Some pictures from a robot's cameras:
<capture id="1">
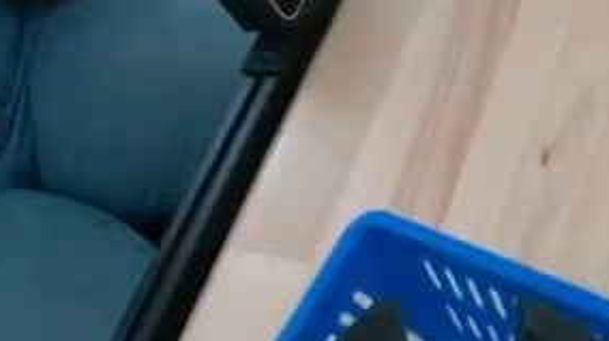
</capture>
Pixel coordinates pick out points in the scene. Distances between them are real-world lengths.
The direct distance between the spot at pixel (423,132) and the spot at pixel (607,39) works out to 76 mm.
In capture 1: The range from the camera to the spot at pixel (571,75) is 247 mm.
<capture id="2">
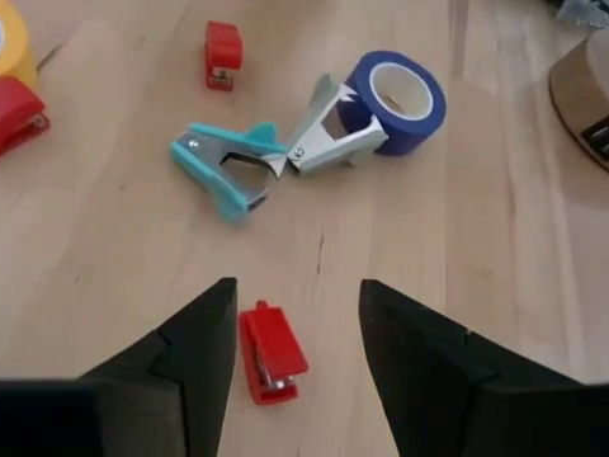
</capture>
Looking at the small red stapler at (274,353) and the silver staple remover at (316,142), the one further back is the silver staple remover.
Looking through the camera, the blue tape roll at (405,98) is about 253 mm away.
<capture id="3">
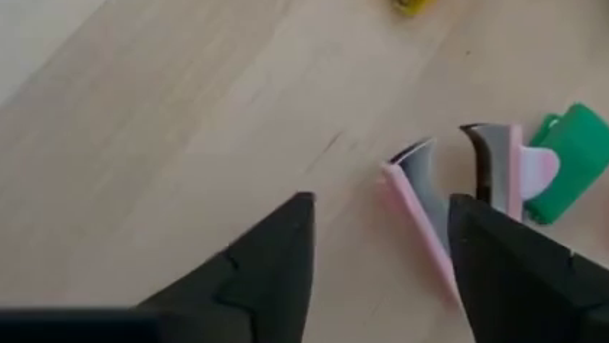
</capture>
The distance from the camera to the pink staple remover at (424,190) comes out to 144 mm.
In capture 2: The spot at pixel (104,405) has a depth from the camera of 33 mm.
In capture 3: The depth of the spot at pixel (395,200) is 147 mm.
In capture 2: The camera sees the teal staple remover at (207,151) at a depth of 196 mm.
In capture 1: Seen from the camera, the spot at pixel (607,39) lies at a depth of 248 mm.
